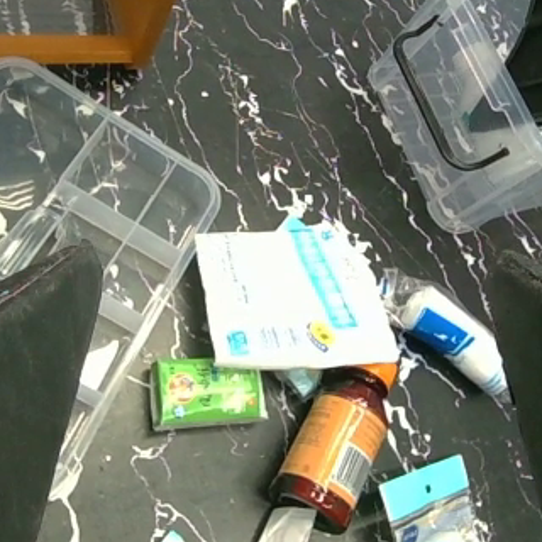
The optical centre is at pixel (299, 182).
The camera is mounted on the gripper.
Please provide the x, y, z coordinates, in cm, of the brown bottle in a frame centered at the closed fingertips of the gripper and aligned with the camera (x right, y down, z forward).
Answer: [2.5, 11.3, 20.2]
